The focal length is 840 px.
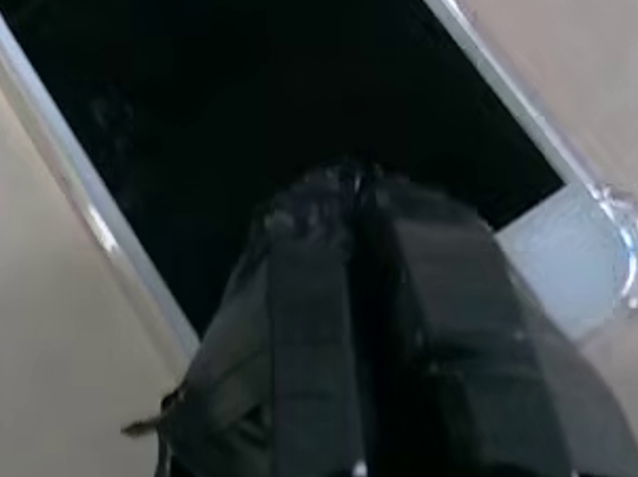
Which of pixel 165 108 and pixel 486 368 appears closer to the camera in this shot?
pixel 486 368

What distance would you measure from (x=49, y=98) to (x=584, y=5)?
7.6cm

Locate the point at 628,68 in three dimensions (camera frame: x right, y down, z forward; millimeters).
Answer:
(43, -24, 117)

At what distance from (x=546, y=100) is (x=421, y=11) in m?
0.021

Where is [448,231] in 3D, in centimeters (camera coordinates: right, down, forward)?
(1.2, -0.1, 8.0)

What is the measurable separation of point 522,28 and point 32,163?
0.071 meters

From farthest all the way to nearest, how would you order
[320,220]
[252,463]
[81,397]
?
[81,397]
[320,220]
[252,463]

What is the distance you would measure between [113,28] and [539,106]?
0.059 metres

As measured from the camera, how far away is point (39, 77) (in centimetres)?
10.9

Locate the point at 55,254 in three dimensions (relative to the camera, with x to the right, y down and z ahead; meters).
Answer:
(-0.035, 0.002, 0.109)

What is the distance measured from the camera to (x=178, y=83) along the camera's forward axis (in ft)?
0.358

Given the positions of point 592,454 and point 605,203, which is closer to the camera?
point 592,454

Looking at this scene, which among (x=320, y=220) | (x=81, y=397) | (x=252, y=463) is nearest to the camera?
(x=252, y=463)

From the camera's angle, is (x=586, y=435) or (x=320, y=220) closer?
(x=586, y=435)

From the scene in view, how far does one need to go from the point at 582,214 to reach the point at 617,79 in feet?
0.072

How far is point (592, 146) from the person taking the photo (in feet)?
0.373

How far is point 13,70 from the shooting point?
110mm

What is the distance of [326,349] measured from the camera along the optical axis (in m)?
0.064

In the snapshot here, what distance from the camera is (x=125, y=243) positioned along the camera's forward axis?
105 mm

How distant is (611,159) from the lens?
0.372ft

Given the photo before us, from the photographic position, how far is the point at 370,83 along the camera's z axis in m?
0.112

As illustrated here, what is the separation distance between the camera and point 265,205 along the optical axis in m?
0.101
